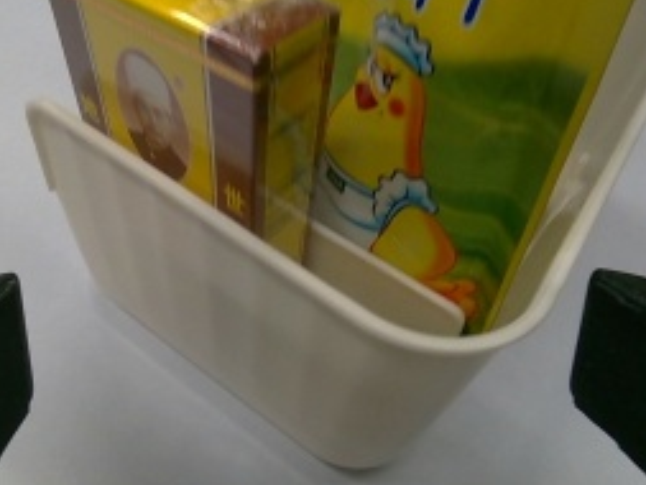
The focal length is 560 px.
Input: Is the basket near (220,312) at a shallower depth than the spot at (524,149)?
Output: No.
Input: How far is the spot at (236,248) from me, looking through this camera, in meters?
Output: Around 0.109m.
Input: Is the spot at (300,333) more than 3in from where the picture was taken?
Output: Yes.
